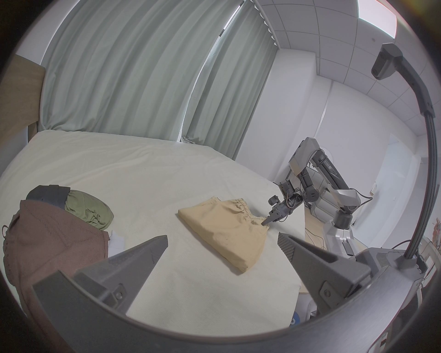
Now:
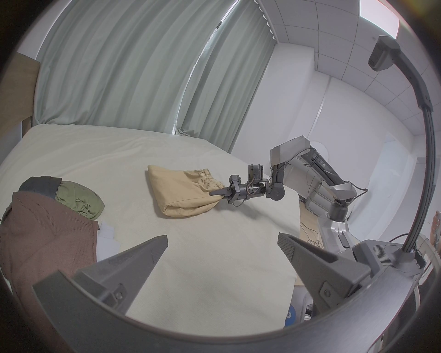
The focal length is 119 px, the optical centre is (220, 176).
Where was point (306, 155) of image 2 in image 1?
moved
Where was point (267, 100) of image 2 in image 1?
[270, 106]
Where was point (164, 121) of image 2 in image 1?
[169, 129]
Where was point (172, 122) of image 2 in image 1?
[177, 130]
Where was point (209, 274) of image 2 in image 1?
[216, 283]
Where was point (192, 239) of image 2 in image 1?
[199, 249]
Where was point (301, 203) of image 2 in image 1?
[307, 209]
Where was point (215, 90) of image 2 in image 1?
[219, 97]
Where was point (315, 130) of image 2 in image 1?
[318, 135]
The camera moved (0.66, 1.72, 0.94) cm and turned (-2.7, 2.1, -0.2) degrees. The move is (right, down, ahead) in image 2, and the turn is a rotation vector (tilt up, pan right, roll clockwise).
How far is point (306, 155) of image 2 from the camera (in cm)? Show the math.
In image 1: it moved, so can't triangulate
Estimated depth: about 35.6 cm
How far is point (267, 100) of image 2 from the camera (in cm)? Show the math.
In image 1: (270, 106)
Lens distortion: too large to triangulate
Estimated depth: about 191.4 cm
